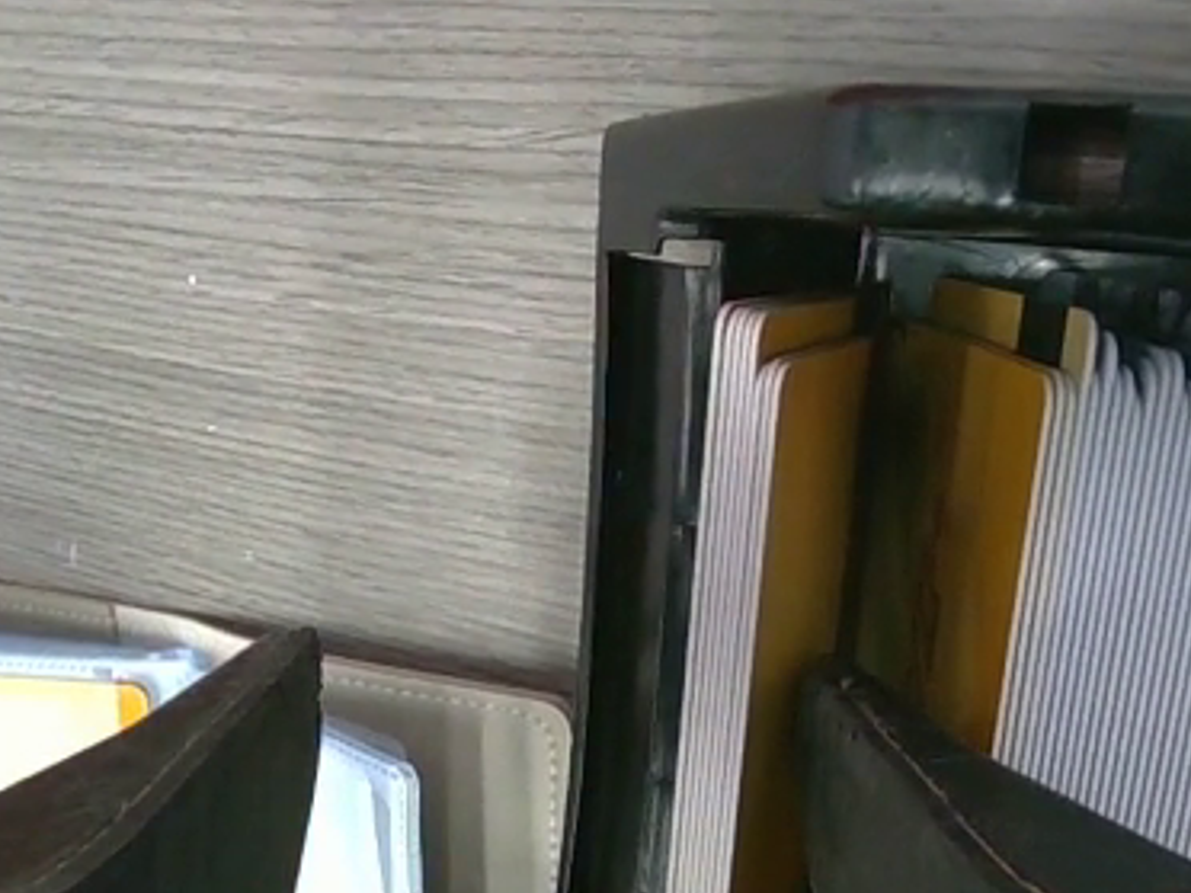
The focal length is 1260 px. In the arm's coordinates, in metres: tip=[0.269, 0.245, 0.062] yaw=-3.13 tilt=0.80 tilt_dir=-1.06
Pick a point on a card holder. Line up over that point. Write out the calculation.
Card holder: pixel (488, 747)
Where the gripper would land: (579, 654)
Gap right in the image: about -0.033 m
Gap up in the image: about -0.030 m
Image right, in the arm's axes = (cos(yaw), sin(yaw)) = (cos(-3.13), sin(-3.13)) = (-1.000, -0.012)
Image up, in the arm's axes = (-sin(yaw), cos(yaw)) = (0.012, -1.000)
Move = gap right * image right + gap up * image up = -0.033 * (-1.000, -0.012) + (-0.030) * (0.012, -1.000) = (0.033, 0.030) m
Goal = tip + move = (0.269, 0.245) + (0.033, 0.030) = (0.302, 0.275) m
Distance to move = sqrt(0.033^2 + 0.030^2) = 0.045 m
Lined up already (within 0.02 m)? 0.045 >= 0.02, so no
